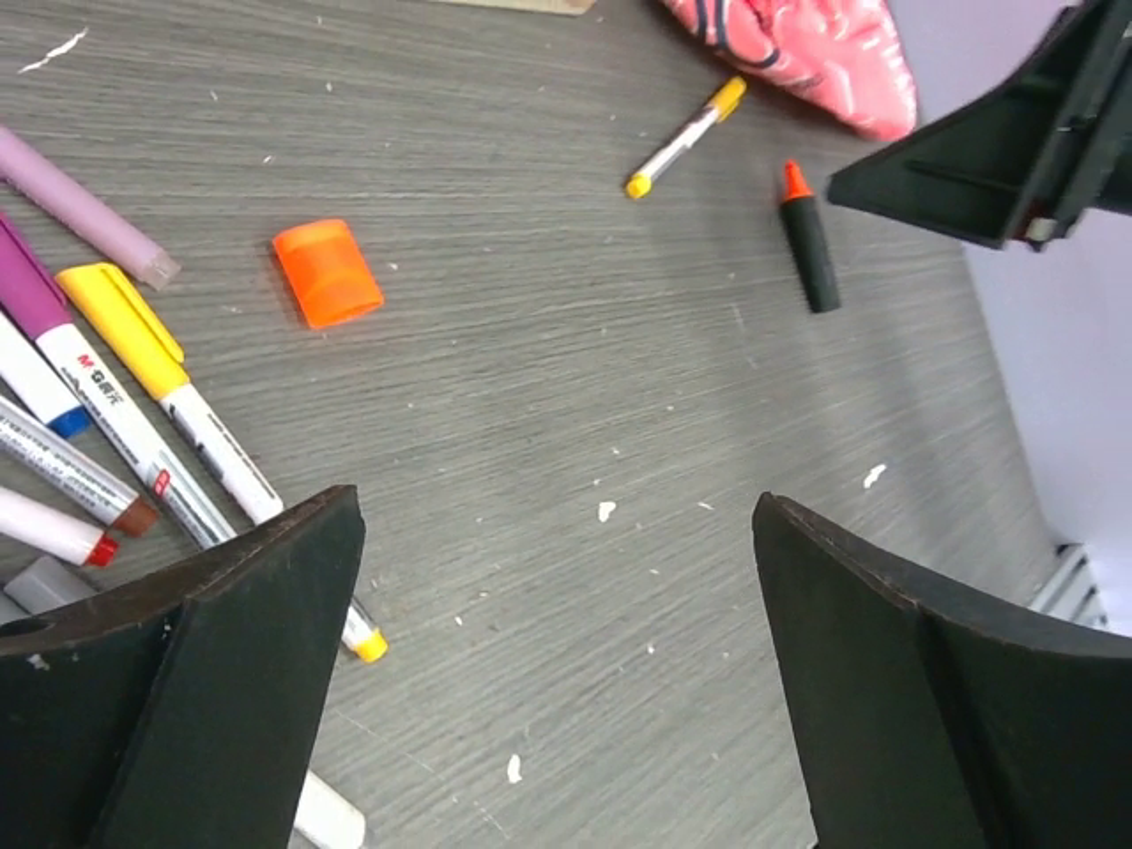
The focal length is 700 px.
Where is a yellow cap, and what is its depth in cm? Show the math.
Location: (99, 290)
Edges: (107, 341), (149, 306)
Span in the image = √((149 - 107)² + (341 - 306)²) = 55 px
True span ≈ 1.4 cm
Distance = focal length · true span / span in the image = 700 · 1.4 / 55 = 17.8 cm
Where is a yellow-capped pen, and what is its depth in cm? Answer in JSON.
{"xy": [717, 110], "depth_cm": 39.7}
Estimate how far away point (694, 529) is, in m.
0.329
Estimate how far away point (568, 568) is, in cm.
27.9
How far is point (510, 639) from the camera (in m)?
0.255
